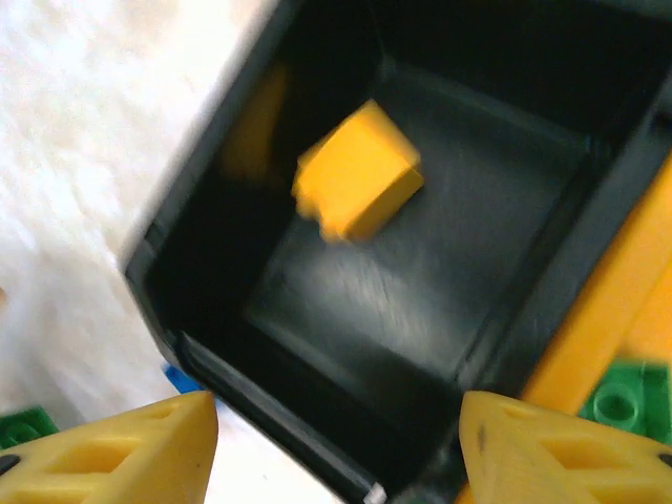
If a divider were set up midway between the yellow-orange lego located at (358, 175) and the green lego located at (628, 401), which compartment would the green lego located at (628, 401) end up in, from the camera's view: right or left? right
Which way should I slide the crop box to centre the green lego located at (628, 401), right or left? right
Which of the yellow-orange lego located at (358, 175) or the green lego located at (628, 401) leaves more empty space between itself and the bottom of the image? the yellow-orange lego
